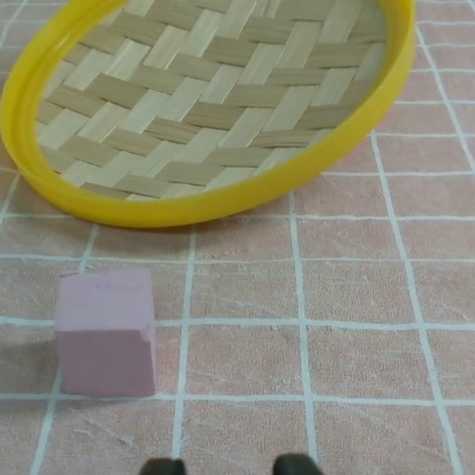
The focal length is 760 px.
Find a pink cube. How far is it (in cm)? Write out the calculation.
Position in the image: (106, 332)
Edge pixels: (103, 271), (105, 398)
Size in the image = sqrt((105 - 103)^2 + (398 - 271)^2) = 127 px
True size ≈ 4.8 cm
Depth = focal length * true size / size in the image = 760 * 4.8 / 127 = 28.7 cm
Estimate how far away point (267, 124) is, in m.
0.383
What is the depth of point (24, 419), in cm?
28.5
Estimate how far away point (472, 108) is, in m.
0.449
